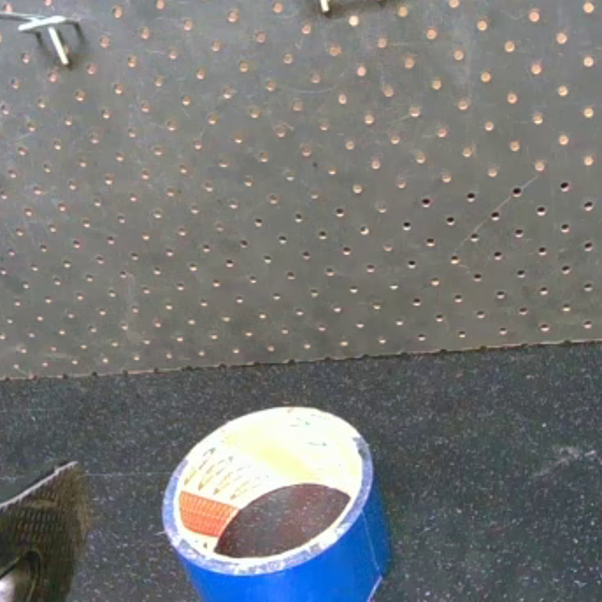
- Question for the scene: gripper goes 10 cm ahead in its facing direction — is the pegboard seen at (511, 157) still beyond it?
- Yes.
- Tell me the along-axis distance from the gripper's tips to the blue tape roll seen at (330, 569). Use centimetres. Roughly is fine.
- 7 cm.
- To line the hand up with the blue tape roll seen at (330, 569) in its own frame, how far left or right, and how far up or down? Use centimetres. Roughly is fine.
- 1 cm to the left / 12 cm down.
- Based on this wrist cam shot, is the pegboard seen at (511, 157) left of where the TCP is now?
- No.
